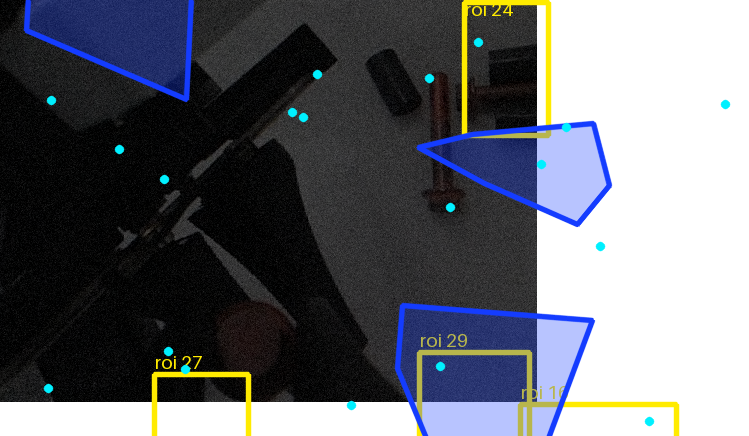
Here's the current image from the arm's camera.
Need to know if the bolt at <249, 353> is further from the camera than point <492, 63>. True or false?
False
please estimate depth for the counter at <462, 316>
~10.4 inches
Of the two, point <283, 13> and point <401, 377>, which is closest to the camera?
Point <401, 377>
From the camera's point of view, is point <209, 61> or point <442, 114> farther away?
Point <209, 61>
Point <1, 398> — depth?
~14.0 inches
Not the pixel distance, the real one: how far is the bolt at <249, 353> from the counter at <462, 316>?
~7.6 inches
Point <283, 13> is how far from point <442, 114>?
~4.6 inches
